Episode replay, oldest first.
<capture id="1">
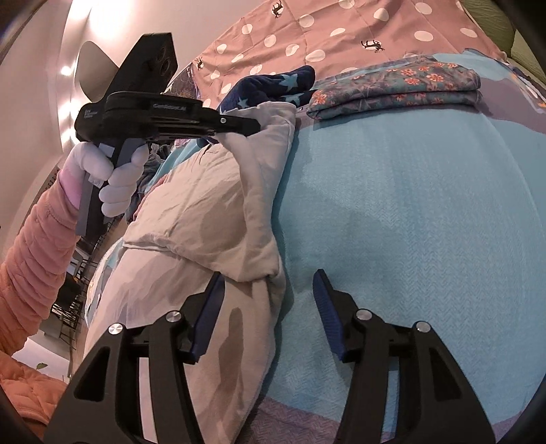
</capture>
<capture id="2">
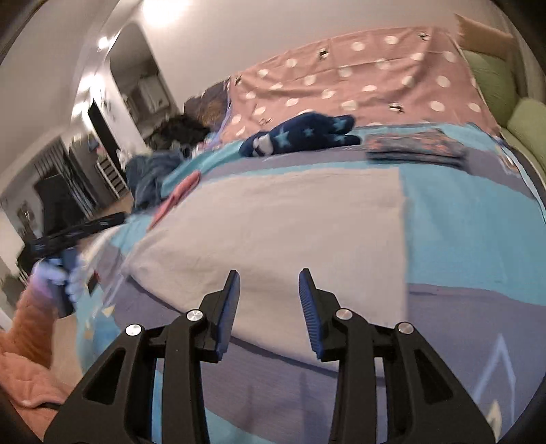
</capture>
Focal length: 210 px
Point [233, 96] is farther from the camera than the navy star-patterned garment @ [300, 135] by 709 millimeters.
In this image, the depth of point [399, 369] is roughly 46 millimeters.
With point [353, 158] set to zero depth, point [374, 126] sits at 260 millimeters.
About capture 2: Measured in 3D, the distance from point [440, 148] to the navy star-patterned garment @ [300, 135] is 329 millimeters.
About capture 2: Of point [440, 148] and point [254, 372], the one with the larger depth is point [440, 148].
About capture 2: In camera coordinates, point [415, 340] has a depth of 53 millimeters.
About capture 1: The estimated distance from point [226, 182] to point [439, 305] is 229 millimeters.
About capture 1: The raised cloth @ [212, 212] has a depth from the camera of 213 millimeters.
